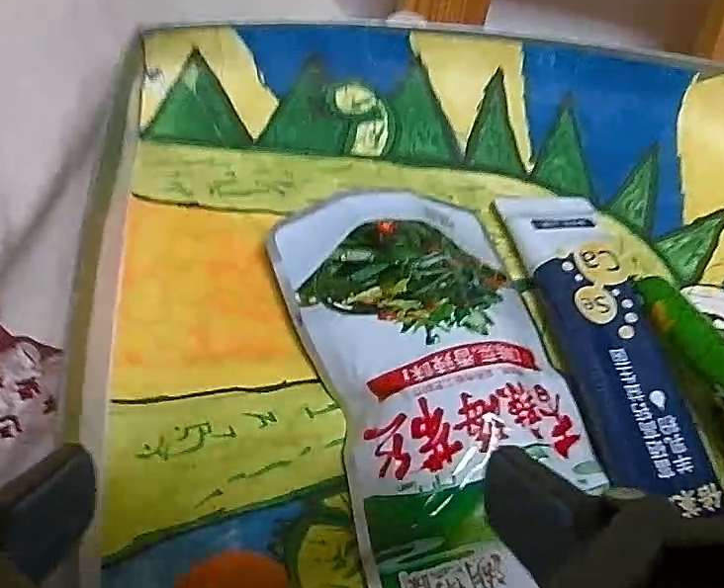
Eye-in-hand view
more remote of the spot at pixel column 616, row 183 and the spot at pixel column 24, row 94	The spot at pixel column 616, row 183
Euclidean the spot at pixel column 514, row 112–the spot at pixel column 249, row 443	7.7 inches
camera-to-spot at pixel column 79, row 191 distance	10.4 inches
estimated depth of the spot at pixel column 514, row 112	12.7 inches
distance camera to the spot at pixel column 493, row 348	8.9 inches
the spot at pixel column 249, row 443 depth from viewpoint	8.7 inches
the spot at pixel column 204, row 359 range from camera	9.3 inches
